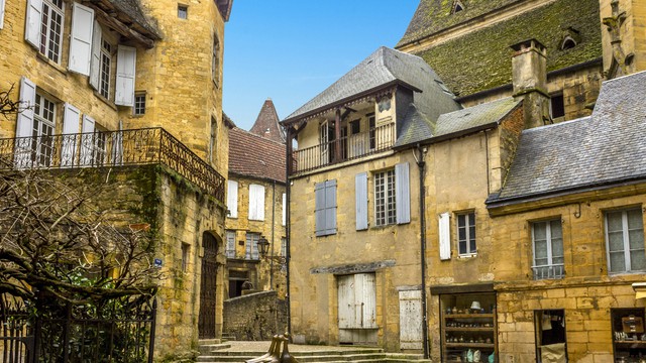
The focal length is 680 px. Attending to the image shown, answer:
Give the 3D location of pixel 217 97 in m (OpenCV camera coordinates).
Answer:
(-3.27, -2.61, 21.12)

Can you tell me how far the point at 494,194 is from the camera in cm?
1603

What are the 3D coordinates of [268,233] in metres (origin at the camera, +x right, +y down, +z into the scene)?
(-2.55, 2.45, 32.16)

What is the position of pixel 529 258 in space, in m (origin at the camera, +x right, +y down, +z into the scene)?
(4.54, 1.70, 14.98)

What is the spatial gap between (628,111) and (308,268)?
983 cm

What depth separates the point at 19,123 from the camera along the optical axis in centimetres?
1438

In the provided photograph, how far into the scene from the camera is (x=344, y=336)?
62.5ft

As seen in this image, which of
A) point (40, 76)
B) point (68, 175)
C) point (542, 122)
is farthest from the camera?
point (542, 122)

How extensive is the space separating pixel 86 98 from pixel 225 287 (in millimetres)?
13197

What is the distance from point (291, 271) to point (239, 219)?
34.6ft

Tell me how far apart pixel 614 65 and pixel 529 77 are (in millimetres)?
2631

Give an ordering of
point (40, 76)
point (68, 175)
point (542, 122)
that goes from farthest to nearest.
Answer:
1. point (542, 122)
2. point (40, 76)
3. point (68, 175)

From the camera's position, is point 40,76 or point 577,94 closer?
point 40,76

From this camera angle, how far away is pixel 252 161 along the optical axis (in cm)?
3272

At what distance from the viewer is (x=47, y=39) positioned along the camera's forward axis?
15742mm

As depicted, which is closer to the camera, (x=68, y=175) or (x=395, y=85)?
(x=68, y=175)

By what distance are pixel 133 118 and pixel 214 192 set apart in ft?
12.7

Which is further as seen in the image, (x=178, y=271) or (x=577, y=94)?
(x=577, y=94)

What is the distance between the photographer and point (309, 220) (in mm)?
20781

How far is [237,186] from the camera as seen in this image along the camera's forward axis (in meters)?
31.3

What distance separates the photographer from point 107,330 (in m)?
6.86

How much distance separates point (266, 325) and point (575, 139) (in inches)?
547

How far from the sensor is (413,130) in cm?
1858
